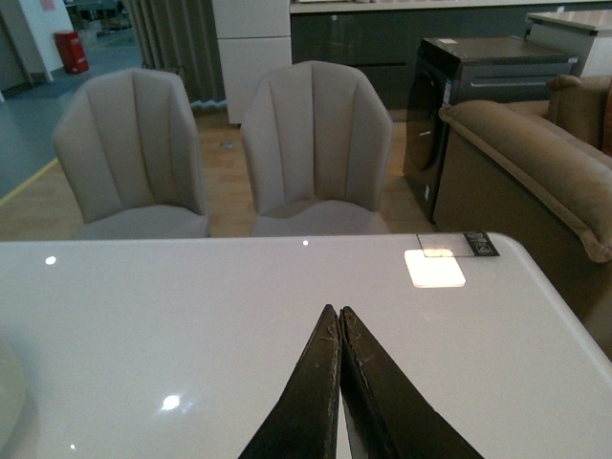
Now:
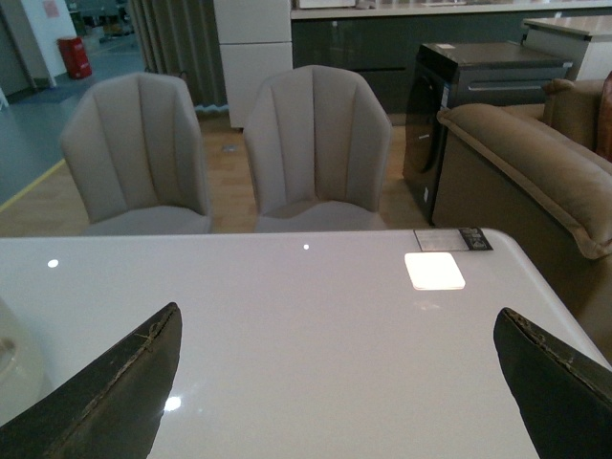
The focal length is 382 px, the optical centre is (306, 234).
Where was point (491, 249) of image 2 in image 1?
[497, 255]
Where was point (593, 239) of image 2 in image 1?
[601, 242]
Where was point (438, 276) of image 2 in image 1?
[442, 283]
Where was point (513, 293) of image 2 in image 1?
[520, 300]
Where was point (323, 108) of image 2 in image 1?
[323, 105]
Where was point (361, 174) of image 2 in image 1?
[362, 173]
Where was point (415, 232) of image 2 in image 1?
[418, 237]
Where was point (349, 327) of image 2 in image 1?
hidden
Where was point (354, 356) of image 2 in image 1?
hidden
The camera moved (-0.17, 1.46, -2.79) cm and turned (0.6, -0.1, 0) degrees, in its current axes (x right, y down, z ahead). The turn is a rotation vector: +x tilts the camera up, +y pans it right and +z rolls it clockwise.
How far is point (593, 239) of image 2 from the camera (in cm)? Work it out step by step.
Same point in image 1: (601, 242)
Lens distortion: small
Without the rotation = (601, 242) rotated by (-0.6, 0.1, 0) degrees = (602, 246)
Disparity in x = 602 - 593 = 9 px, too small to triangulate
Estimated depth ~ 90.5 cm
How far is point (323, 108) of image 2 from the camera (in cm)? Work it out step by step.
Same point in image 1: (323, 105)
Lens distortion: small
Without the rotation = (323, 105) rotated by (-0.6, 0.1, 0) degrees = (324, 109)
Disparity in x = 324 - 323 = 1 px, too small to triangulate
Estimated depth ~ 116.9 cm
